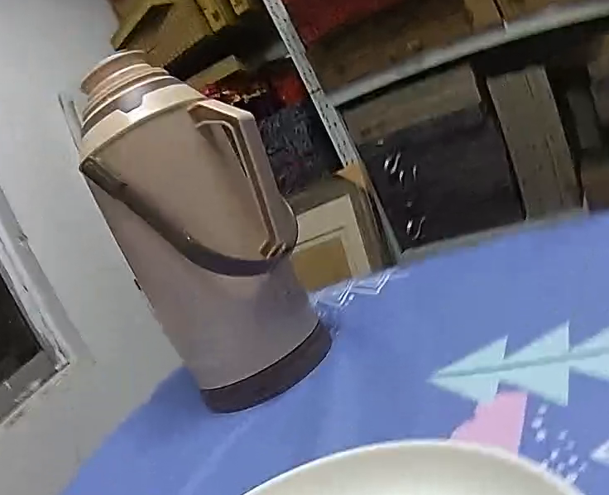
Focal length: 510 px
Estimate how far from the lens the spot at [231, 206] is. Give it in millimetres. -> Maybe 481 millimetres.
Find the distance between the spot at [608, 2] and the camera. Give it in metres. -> Roughly 0.960 metres.
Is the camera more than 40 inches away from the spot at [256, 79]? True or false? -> true
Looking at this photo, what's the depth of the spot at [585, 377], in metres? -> It's 0.283 metres away.
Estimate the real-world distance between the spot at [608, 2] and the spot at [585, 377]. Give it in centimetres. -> About 110.4 centimetres.
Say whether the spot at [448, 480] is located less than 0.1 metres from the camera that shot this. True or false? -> false
